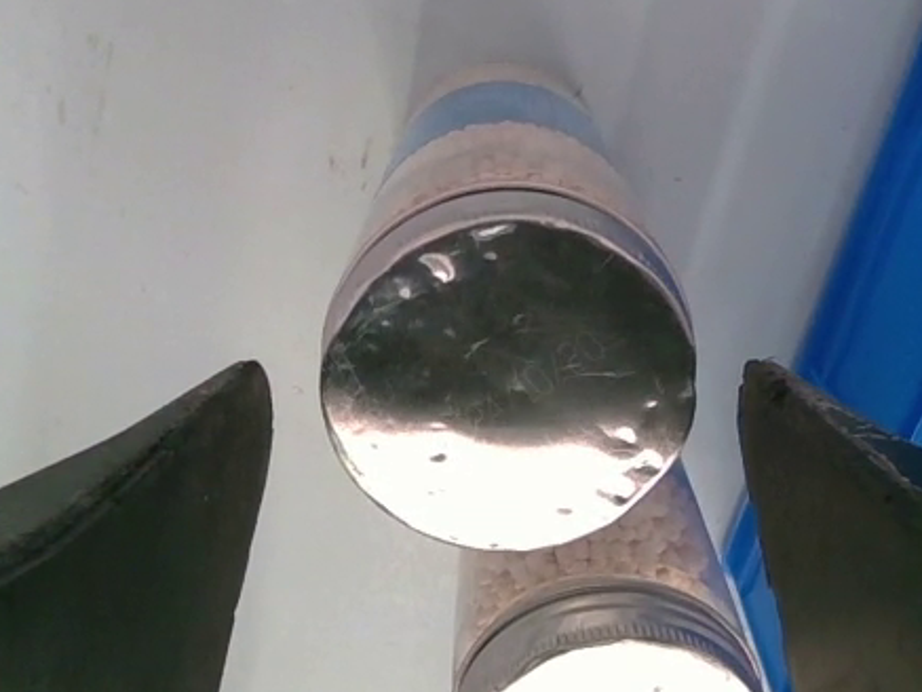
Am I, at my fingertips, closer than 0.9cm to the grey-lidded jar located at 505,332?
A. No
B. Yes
A
